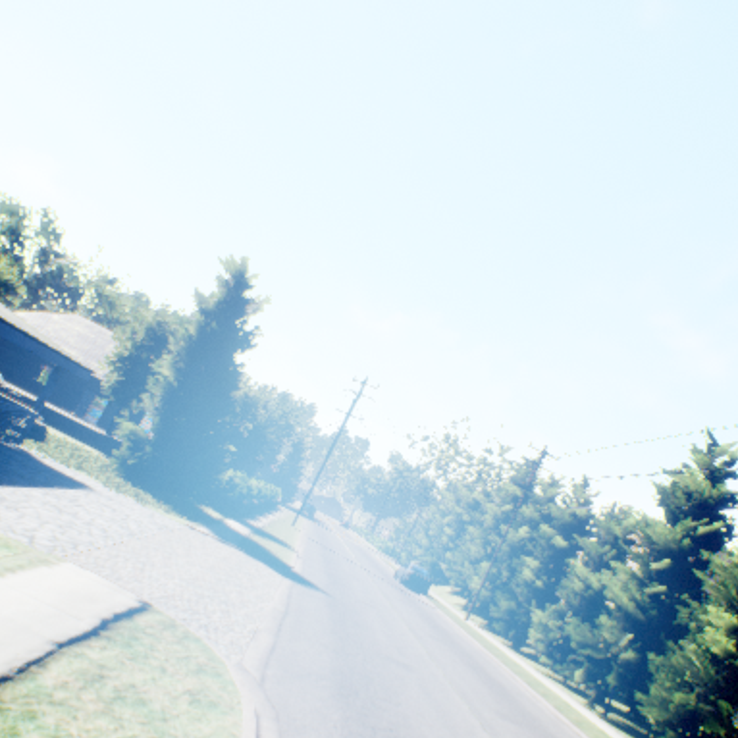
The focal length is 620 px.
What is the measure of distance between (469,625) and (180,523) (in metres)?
21.3

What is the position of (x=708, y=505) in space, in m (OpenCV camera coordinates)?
(13.35, 5.57, 24.33)

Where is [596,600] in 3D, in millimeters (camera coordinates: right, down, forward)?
(10698, 11070, 28363)

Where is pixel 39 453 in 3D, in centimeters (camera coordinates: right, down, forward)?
(-1000, 266, 1815)

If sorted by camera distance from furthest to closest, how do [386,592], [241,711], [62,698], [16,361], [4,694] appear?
[16,361], [386,592], [241,711], [62,698], [4,694]

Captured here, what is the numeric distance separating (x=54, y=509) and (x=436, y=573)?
1965 inches

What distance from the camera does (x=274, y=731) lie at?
6311 mm

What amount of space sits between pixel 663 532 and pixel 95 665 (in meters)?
23.6

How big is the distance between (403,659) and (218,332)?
15011mm

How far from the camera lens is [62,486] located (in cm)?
1466

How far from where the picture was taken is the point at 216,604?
10.4m

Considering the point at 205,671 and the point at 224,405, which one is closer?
the point at 205,671

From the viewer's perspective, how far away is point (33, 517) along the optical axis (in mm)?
10360

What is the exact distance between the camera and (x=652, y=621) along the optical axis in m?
23.3

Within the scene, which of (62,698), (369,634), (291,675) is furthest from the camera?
(369,634)

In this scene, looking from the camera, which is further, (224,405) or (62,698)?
(224,405)

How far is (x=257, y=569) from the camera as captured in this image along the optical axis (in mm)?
16487

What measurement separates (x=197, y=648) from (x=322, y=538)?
42.9 m

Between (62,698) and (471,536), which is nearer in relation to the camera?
(62,698)

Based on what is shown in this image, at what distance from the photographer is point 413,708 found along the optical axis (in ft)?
33.1

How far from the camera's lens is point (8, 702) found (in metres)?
4.23

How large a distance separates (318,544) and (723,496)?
24153 millimetres

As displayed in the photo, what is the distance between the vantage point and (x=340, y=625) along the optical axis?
1444 centimetres
